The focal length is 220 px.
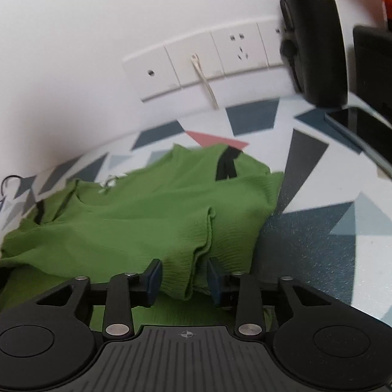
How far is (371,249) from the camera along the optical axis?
0.144 m

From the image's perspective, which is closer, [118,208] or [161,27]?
[118,208]

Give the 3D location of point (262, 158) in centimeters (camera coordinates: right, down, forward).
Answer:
(8.1, -4.6, 26.7)

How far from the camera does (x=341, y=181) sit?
0.204 meters

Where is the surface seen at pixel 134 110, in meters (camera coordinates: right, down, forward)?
(-0.126, -0.179, 0.434)

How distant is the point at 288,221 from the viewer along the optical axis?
0.194 m

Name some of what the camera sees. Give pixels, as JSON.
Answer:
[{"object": "phone", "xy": [375, 142]}]

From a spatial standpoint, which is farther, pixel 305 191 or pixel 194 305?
pixel 305 191

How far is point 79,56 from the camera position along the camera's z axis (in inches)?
13.53

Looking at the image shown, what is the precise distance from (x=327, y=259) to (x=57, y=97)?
0.553 metres

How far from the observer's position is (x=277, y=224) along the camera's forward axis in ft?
0.643

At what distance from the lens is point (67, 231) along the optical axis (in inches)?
9.11

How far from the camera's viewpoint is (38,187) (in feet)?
1.549

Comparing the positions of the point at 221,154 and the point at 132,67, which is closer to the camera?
the point at 221,154

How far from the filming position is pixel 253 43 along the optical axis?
32.3 cm

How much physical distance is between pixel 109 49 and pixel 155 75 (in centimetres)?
10.8

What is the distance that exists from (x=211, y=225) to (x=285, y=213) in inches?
2.96

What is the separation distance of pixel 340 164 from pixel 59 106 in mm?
540
